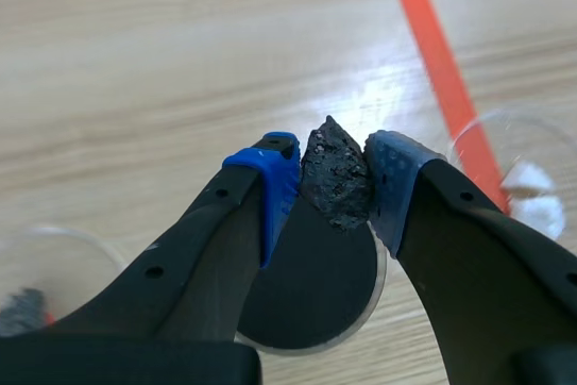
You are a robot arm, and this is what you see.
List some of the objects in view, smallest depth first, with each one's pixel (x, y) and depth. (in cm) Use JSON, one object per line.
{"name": "dark gray stone", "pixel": [336, 179], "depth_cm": 15.0}
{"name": "black round disc", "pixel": [319, 280], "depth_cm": 20.0}

